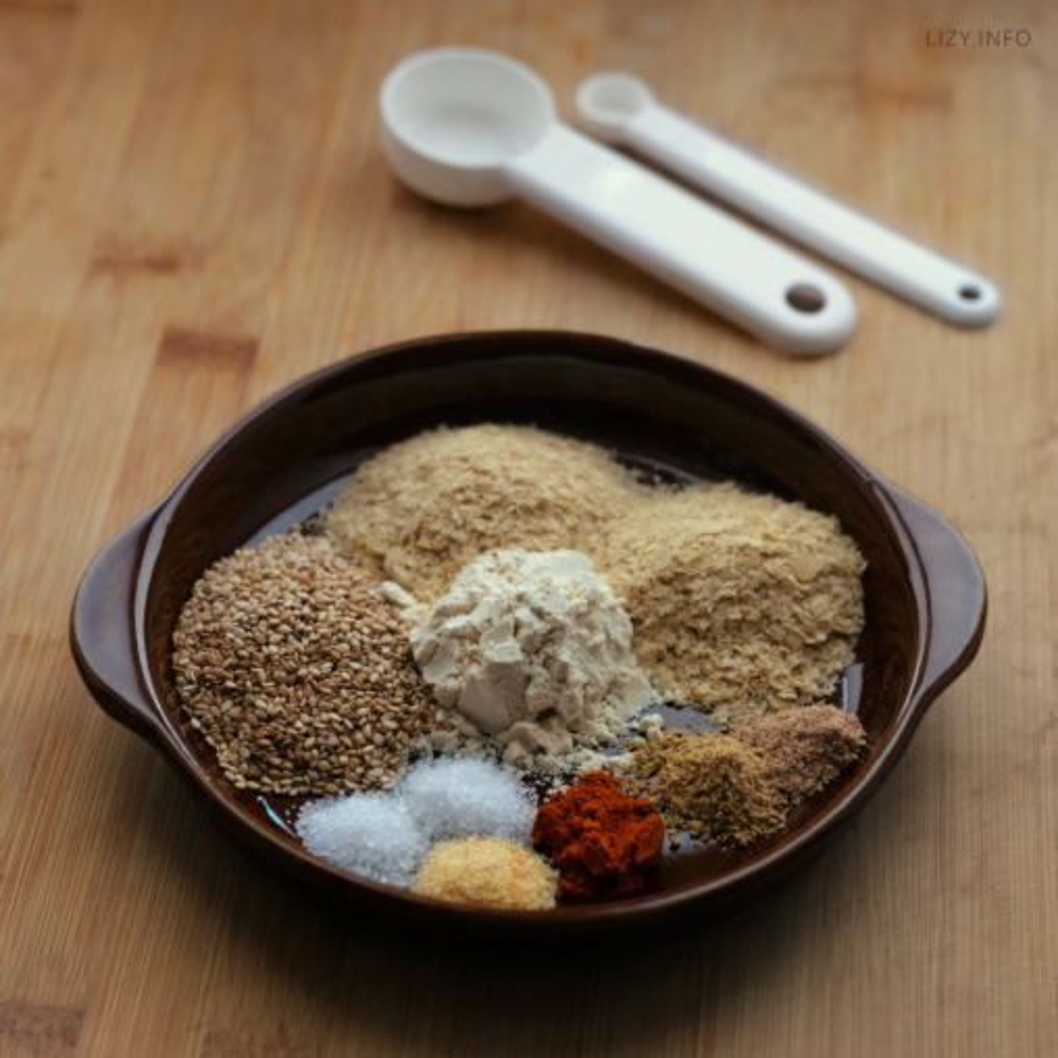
Input: Planning a pinch grasp on the measuring spoon handle at pixel (813, 219): how wide is it (meters)?
Output: 0.012 m
Input: The length of the brown ceramic dish at pixel (577, 407) is what?
a) 0.176 m
b) 0.082 m
Output: a) 0.176 m
Input: Guess the length of the white salt pile at pixel (417, 819).
a) 0.024 m
b) 0.042 m
Output: b) 0.042 m
Input: size check: the white plastic measuring spoon at pixel (596, 194) or the measuring spoon handle at pixel (813, 219), which wins?
a) the measuring spoon handle
b) the white plastic measuring spoon
Output: b) the white plastic measuring spoon
Input: Please report the distance between the lens and the measuring spoon handle at pixel (813, 219).
a) 1.554 m
b) 0.849 m
c) 0.464 m
Output: c) 0.464 m
